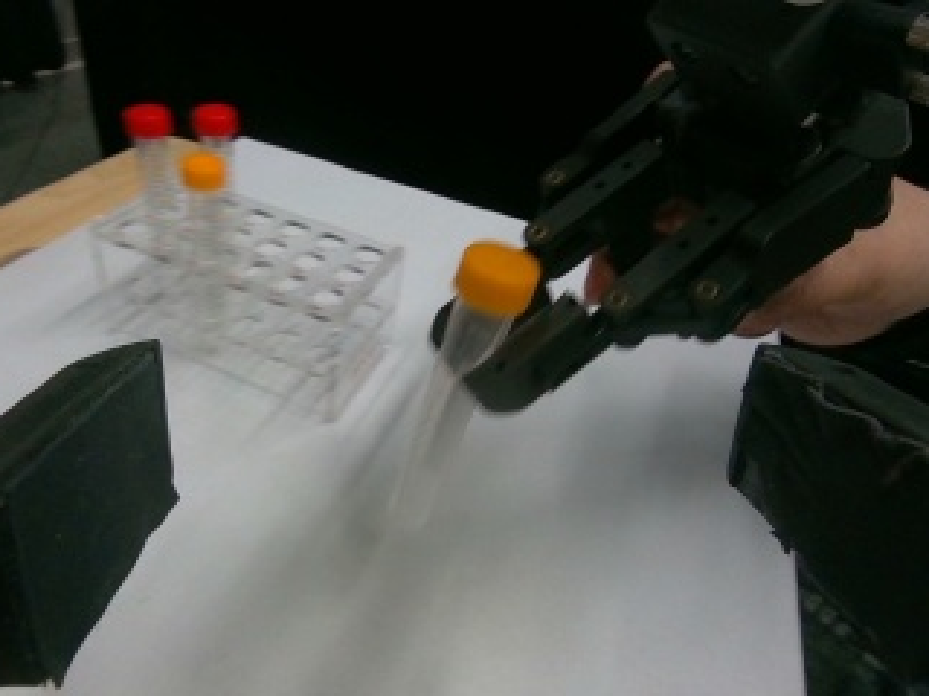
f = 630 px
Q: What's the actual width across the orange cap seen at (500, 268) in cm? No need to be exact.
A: roughly 2 cm
